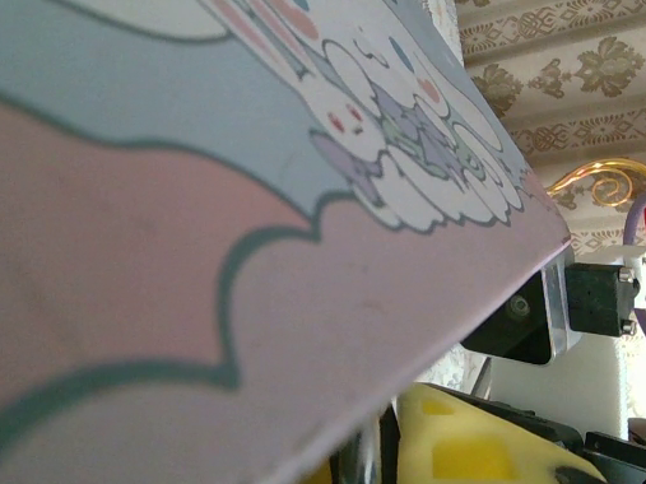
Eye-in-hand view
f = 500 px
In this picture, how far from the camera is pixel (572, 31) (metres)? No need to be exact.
0.57

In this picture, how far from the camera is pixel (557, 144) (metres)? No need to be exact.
0.60

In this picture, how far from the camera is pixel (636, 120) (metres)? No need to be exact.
0.56

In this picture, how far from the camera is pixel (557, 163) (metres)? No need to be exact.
0.61

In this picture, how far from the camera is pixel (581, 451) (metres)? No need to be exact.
0.16

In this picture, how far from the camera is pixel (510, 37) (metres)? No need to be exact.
0.60

